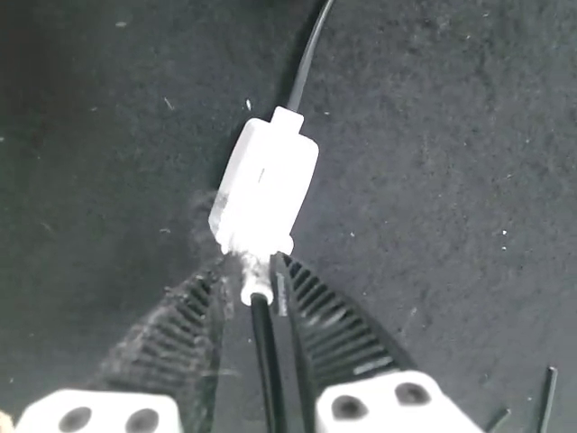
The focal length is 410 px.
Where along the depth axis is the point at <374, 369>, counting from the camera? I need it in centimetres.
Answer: Around 8.4cm.
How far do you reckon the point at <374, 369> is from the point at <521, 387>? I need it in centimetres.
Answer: roughly 21.0cm
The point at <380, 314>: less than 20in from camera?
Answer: Yep
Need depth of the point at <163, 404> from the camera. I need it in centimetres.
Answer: It's 7.3cm away.
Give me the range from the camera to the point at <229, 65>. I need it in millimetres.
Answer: Roughly 155mm from the viewpoint.
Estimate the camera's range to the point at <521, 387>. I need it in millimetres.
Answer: 240mm from the camera.
